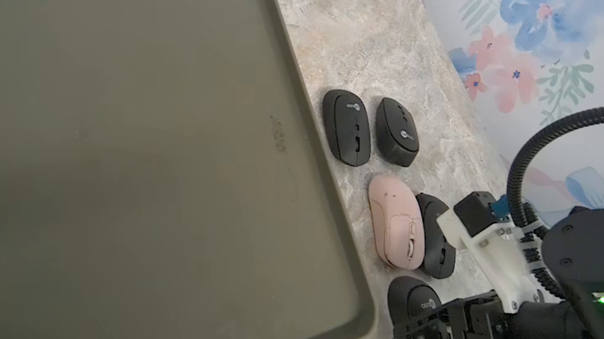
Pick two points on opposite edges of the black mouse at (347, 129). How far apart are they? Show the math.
True size ≈ 9.2 cm
Endpoints: (340, 89), (354, 165)
Apparent size = √((354 − 340)² + (165 − 89)²) = 77 px
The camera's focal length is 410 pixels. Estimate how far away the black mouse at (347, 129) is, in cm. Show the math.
Depth = focal length × true size / apparent size = 410 × 9.2 / 77 = 49.0 cm
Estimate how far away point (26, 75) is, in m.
0.134
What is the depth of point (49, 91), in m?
0.136
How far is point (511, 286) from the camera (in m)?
0.333
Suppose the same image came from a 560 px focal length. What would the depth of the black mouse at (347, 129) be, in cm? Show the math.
Depth = focal length × true size / apparent size = 560 × 9.2 / 77 = 66.9 cm
